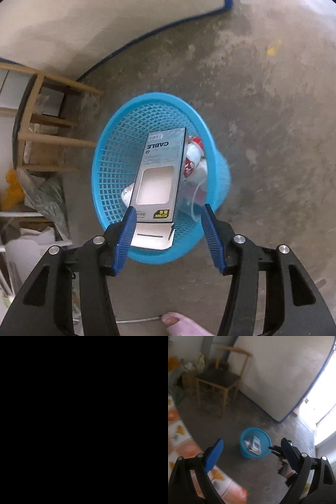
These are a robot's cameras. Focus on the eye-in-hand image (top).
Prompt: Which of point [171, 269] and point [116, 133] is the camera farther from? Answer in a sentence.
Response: Of the pair point [171, 269] and point [116, 133], the one farther out is point [171, 269].

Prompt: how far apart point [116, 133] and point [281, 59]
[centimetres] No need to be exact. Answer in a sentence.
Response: Measured point to point, point [116, 133] and point [281, 59] are 44 cm apart.

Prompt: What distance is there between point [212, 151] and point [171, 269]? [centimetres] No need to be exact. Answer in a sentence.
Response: From point [212, 151] to point [171, 269] it is 42 cm.

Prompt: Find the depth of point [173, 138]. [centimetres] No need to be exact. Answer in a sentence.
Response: The estimated depth of point [173, 138] from the camera is 28 cm.

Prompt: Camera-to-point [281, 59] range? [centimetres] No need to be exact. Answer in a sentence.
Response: The estimated depth of point [281, 59] from the camera is 26 cm.

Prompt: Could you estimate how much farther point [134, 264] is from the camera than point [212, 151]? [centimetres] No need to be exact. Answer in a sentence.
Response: The difference in camera distance, point [134, 264] minus point [212, 151], is 36 cm.

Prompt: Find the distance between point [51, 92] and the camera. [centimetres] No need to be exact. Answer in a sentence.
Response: From the lens, point [51, 92] is about 103 cm away.

